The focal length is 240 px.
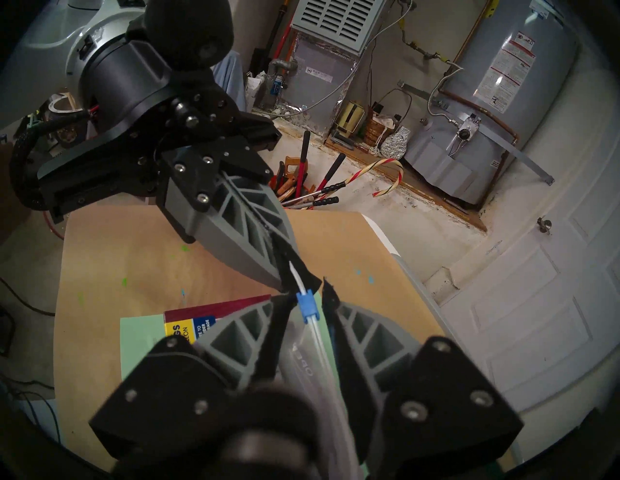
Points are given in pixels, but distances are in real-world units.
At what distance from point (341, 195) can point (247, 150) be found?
1258 millimetres

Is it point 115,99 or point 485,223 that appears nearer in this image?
point 115,99

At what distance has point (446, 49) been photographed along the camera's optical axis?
4.207 feet

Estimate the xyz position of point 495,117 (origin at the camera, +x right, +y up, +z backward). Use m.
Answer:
(0.968, 0.602, -1.032)

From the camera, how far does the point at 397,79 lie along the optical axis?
1.49 m

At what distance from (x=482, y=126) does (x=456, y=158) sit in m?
0.21

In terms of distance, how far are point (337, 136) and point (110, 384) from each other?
4.591ft

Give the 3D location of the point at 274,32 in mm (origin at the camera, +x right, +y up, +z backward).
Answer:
(-189, 1189, -1225)

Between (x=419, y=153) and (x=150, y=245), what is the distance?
150.3 cm

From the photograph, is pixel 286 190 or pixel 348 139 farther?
pixel 348 139

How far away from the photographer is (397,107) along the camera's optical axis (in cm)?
149.7

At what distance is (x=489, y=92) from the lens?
1.03m

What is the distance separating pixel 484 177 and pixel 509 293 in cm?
66.1

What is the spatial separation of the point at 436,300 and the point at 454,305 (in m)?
0.15

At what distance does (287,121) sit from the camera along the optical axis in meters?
1.31

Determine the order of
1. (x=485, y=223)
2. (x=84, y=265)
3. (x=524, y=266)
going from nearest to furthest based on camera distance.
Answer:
1. (x=84, y=265)
2. (x=524, y=266)
3. (x=485, y=223)

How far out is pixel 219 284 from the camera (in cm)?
25.3

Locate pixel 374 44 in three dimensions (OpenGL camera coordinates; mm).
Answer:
(448, 1265, -1396)

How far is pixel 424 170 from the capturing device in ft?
4.39

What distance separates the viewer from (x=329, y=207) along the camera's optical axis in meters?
1.43

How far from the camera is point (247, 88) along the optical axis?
1148 mm

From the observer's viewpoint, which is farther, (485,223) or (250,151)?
(485,223)

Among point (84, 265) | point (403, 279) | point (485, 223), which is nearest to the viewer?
point (84, 265)
